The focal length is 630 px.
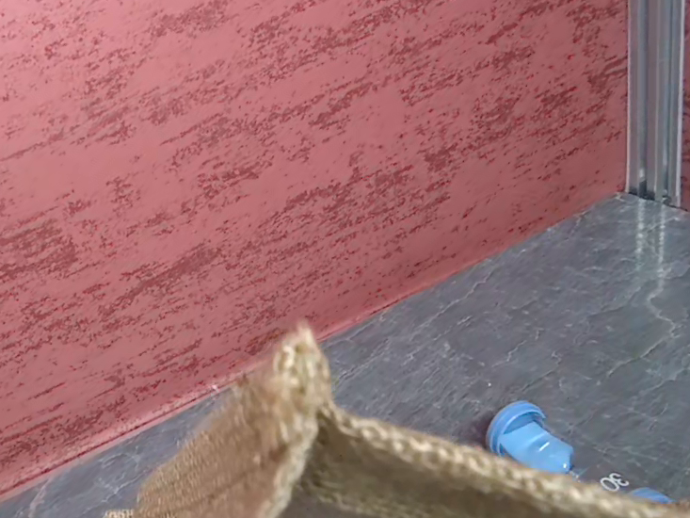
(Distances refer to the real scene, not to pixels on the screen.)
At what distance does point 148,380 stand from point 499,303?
343 mm

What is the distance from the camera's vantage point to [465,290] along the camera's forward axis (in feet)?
2.300

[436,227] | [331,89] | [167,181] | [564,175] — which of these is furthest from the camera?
[564,175]

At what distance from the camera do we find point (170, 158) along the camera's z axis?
1.775 ft

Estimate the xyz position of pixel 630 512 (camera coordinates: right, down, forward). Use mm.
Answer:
(30, 27, 86)

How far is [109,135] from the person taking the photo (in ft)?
1.654

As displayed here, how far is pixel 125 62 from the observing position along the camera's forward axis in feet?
1.618

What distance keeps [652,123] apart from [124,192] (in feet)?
1.874

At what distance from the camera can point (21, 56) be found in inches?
17.56

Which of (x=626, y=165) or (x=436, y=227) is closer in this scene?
(x=436, y=227)

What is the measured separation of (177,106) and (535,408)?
0.345 metres

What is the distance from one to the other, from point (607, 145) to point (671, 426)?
1.201 ft

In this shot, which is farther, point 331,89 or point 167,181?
point 331,89

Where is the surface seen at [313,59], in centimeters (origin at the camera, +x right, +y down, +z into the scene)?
(-3.3, -16.6, 58.7)

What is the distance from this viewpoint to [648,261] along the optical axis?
0.696 metres

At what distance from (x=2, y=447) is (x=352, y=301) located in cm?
38.2

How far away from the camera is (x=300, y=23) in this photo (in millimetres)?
568

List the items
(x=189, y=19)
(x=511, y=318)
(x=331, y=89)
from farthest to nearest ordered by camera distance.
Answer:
(x=511, y=318), (x=331, y=89), (x=189, y=19)

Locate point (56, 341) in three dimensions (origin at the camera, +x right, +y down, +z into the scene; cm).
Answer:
(-26.2, 7.1, 53.6)

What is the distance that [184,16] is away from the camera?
509 mm

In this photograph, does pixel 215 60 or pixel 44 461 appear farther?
pixel 44 461

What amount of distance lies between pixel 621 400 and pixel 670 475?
0.226 feet

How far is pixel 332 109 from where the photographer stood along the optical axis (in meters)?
0.612
